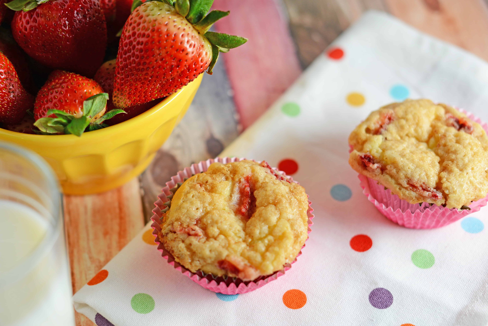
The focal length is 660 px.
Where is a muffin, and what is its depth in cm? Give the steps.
Location: (236, 221)
Edges: (158, 230), (306, 213)
Apparent size = sqrt((306 - 158)**2 + (230 - 213)**2) = 149 px
Actual size ~ 6.5 cm
Depth = focal length * actual size / apparent size = 660 * 6.5 / 149 = 28.8 cm
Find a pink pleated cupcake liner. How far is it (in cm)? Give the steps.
Location: (200, 275)
Edges: (167, 182), (254, 289)
Apparent size = sqrt((254 - 167)**2 + (289 - 182)**2) = 138 px
Actual size ~ 6.1 cm
Depth = focal length * actual size / apparent size = 660 * 6.1 / 138 = 29.2 cm
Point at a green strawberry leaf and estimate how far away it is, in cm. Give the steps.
Location: (225, 40)
Edges: (205, 36), (246, 41)
Apparent size = sqrt((246 - 205)**2 + (41 - 36)**2) = 41 px
Actual size ~ 1.8 cm
Depth = focal length * actual size / apparent size = 660 * 1.8 / 41 = 29.0 cm
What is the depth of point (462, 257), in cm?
31.5
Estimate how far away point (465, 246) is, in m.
0.319
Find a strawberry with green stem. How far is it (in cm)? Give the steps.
Location: (71, 105)
Edges: (34, 105), (123, 111)
Apparent size = sqrt((123 - 34)**2 + (111 - 105)**2) = 89 px
Actual size ~ 3.8 cm
Depth = focal length * actual size / apparent size = 660 * 3.8 / 89 = 28.2 cm
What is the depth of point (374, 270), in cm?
31.1
